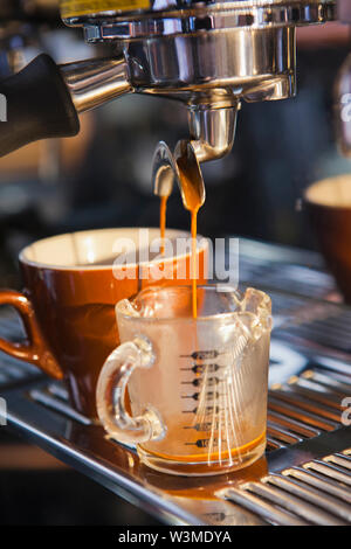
At what distance from the camera does the cup handle near (x=117, y=395) appear, in millimetres?
Answer: About 434 millimetres.
At what distance from the camera does the spot at (x=26, y=124) appear, in millimetres?
Answer: About 443 millimetres.
At what distance from the camera does the spot at (x=140, y=245) appear, in millimetres?
Answer: About 539 millimetres.
